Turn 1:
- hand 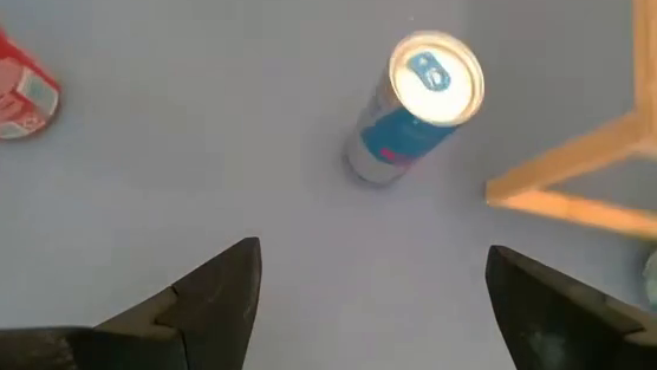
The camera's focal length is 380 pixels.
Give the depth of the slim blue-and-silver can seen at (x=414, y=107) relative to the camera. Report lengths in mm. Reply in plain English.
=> The depth of the slim blue-and-silver can seen at (x=414, y=107) is 194 millimeters.
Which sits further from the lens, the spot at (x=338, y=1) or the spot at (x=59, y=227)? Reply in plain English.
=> Ranking the spot at (x=59, y=227) and the spot at (x=338, y=1) by depth, the farther comes out as the spot at (x=338, y=1).
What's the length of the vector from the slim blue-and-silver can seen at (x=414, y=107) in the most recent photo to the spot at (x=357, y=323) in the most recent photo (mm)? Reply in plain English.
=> The vector from the slim blue-and-silver can seen at (x=414, y=107) in the most recent photo to the spot at (x=357, y=323) in the most recent photo has a length of 170 millimeters.
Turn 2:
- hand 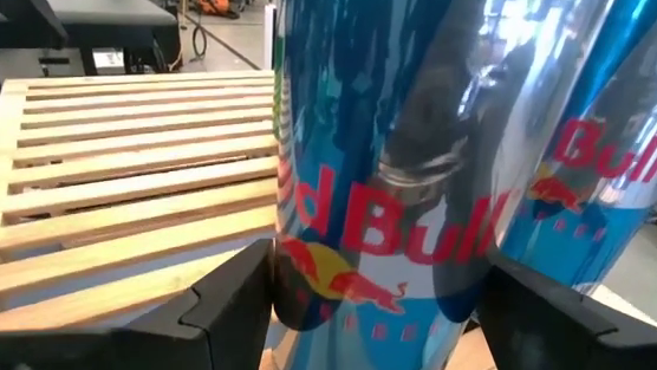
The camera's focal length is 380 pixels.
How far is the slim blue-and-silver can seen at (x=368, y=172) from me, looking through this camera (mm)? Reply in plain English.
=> The camera is separated from the slim blue-and-silver can seen at (x=368, y=172) by 68 millimeters.
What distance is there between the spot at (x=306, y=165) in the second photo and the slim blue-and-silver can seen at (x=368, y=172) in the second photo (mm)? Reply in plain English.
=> Taking depth into account, the spot at (x=306, y=165) in the second photo and the slim blue-and-silver can seen at (x=368, y=172) in the second photo are 13 millimeters apart.
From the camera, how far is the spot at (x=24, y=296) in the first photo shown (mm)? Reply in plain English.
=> The camera is separated from the spot at (x=24, y=296) in the first photo shown by 253 millimeters.
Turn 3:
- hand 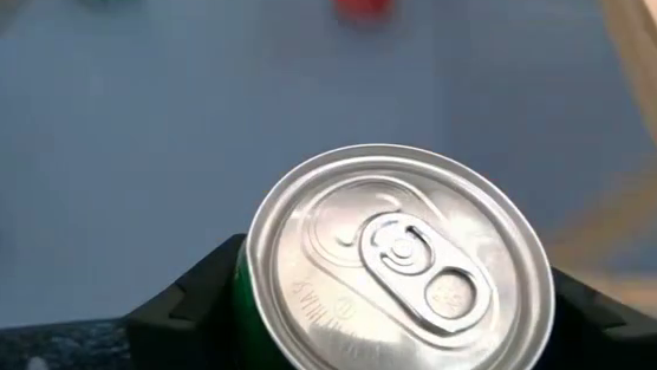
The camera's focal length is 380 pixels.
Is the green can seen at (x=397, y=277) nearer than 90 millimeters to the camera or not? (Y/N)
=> Y
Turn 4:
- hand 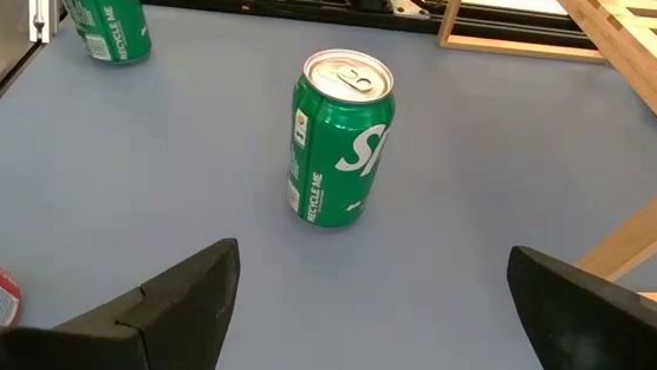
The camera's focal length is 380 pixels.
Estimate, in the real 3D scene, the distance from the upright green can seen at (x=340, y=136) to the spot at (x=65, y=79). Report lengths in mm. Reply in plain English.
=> A string stretched from the upright green can seen at (x=340, y=136) to the spot at (x=65, y=79) would measure 321 millimeters.
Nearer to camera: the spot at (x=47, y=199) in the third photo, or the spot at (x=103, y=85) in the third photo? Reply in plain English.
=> Comparing how far the spot at (x=47, y=199) in the third photo and the spot at (x=103, y=85) in the third photo are from the camera, the nearer is the spot at (x=47, y=199) in the third photo.
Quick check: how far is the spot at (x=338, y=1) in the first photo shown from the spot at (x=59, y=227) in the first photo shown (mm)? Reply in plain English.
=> The distance of the spot at (x=338, y=1) in the first photo shown from the spot at (x=59, y=227) in the first photo shown is about 293 millimeters.
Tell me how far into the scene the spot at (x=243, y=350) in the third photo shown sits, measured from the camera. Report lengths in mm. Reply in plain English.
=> In camera coordinates, the spot at (x=243, y=350) in the third photo shown has a depth of 73 millimeters.
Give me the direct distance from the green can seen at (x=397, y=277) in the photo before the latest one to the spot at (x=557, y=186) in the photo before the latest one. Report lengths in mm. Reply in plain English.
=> The segment joining the green can seen at (x=397, y=277) in the photo before the latest one and the spot at (x=557, y=186) in the photo before the latest one has a length of 288 millimeters.
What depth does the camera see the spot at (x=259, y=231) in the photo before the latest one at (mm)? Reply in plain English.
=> From the lens, the spot at (x=259, y=231) in the photo before the latest one is about 68 millimeters away.
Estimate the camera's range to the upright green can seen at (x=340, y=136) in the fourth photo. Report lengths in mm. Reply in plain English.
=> The estimated depth of the upright green can seen at (x=340, y=136) in the fourth photo from the camera is 228 millimeters.
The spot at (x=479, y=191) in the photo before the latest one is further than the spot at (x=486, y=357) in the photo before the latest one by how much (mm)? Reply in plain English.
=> Subtracting the depth of the spot at (x=486, y=357) in the photo before the latest one from that of the spot at (x=479, y=191) in the photo before the latest one gives 21 millimeters.
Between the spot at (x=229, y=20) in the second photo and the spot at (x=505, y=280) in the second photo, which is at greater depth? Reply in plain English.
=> When the spot at (x=229, y=20) in the second photo and the spot at (x=505, y=280) in the second photo are compared by camera distance, the farther is the spot at (x=229, y=20) in the second photo.
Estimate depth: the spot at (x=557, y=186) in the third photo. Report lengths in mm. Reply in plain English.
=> The spot at (x=557, y=186) in the third photo has a depth from the camera of 296 millimeters.
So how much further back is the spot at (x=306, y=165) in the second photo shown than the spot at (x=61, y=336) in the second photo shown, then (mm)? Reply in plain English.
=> Depth-wise, the spot at (x=306, y=165) in the second photo shown exceeds the spot at (x=61, y=336) in the second photo shown by 38 millimeters.
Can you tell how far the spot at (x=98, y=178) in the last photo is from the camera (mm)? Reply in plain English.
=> The spot at (x=98, y=178) in the last photo lies at roughly 313 millimeters from the camera.
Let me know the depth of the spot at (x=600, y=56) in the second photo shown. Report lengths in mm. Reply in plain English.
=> From where the picture was taken, the spot at (x=600, y=56) in the second photo shown is about 89 millimeters away.
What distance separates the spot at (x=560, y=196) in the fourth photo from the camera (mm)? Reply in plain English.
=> The camera depth at the spot at (x=560, y=196) in the fourth photo is 358 millimeters.
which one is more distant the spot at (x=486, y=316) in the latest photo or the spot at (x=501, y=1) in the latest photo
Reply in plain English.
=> Depth comparison of the spot at (x=486, y=316) in the latest photo and the spot at (x=501, y=1) in the latest photo: the farther is the spot at (x=501, y=1) in the latest photo.
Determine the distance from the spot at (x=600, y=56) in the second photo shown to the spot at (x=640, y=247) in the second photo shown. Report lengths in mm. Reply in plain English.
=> Measured point to point, the spot at (x=600, y=56) in the second photo shown and the spot at (x=640, y=247) in the second photo shown are 2389 millimeters apart.
